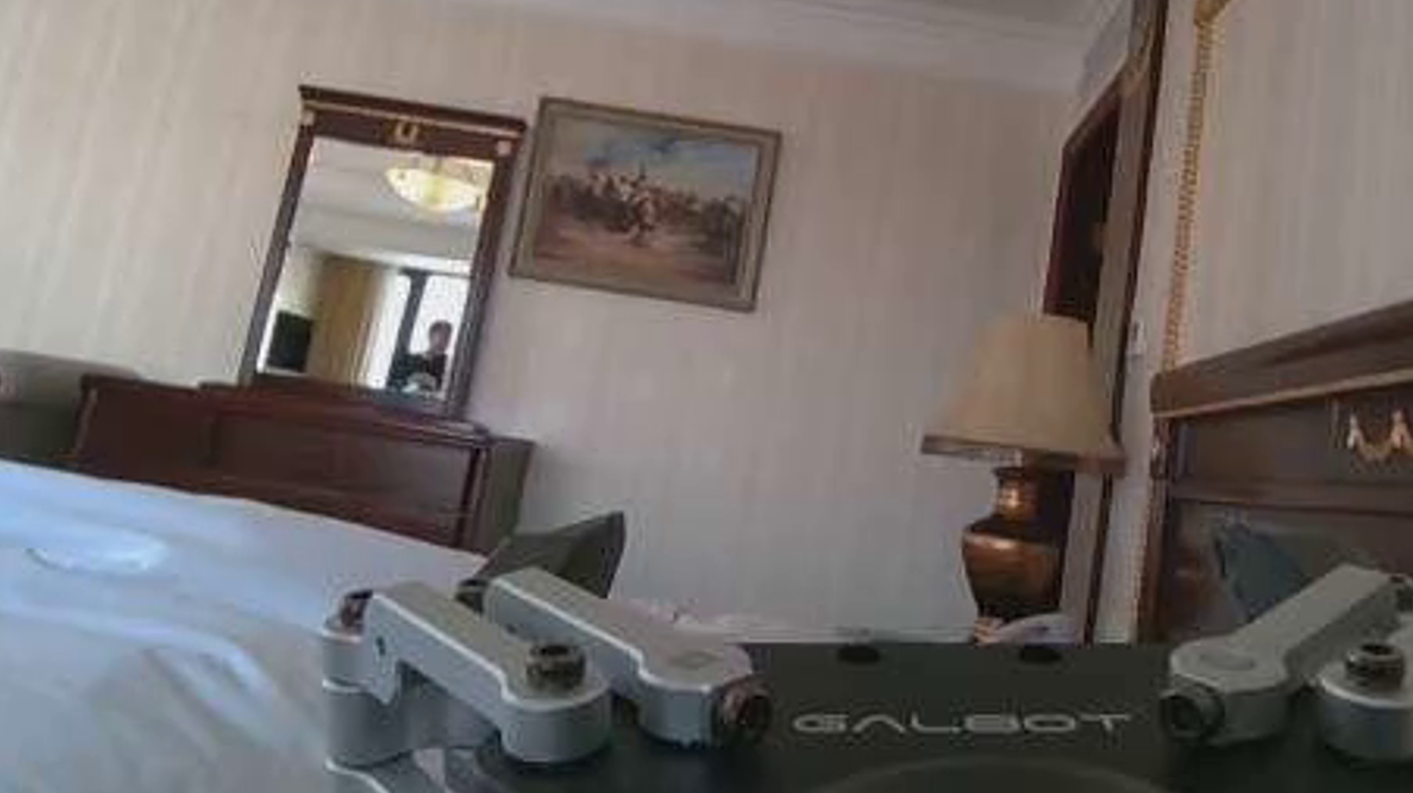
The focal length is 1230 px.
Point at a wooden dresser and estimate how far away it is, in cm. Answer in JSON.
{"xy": [440, 481], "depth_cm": 343.7}
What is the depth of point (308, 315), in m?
3.937
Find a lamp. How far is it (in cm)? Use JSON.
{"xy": [1022, 412], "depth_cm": 256.6}
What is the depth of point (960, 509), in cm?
393.2
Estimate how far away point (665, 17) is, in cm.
419.0
